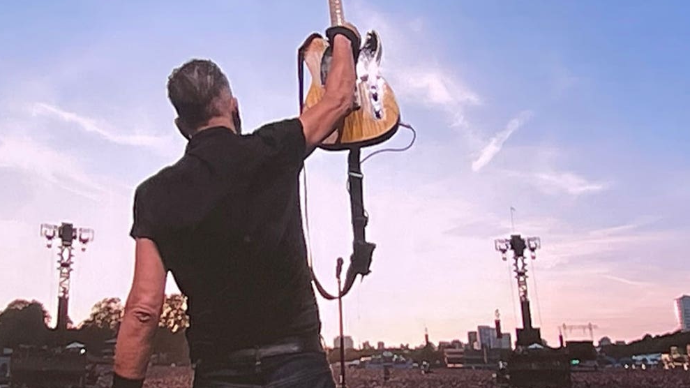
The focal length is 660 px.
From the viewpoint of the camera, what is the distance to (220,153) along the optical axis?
1.45 meters

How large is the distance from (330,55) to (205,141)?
2.57ft

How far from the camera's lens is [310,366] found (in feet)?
4.83

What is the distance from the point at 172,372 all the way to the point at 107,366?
10.5ft

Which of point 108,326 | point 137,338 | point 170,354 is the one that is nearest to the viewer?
point 137,338

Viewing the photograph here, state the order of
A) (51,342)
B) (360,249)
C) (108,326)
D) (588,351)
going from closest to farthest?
1. (360,249)
2. (51,342)
3. (588,351)
4. (108,326)

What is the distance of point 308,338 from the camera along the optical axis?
4.89 feet

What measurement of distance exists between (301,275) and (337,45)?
25.4 inches

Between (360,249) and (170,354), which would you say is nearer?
(360,249)

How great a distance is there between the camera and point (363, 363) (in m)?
26.9

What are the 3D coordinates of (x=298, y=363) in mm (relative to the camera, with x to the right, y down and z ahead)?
(-103, 373, 1452)

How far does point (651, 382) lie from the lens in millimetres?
17104

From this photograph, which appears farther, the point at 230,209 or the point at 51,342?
the point at 51,342

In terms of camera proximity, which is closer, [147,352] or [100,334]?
[147,352]

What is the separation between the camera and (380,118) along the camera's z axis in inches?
82.7

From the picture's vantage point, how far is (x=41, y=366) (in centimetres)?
1591

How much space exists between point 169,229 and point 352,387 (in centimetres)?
1474

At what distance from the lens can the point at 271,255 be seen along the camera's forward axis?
142 cm

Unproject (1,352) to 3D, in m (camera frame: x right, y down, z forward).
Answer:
(-19.55, 8.97, 37.36)

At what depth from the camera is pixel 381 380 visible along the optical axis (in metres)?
18.7

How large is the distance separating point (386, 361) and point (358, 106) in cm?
2521

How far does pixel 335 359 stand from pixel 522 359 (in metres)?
15.5

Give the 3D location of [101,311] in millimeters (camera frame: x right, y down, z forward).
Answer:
(-15189, 7324, 40968)
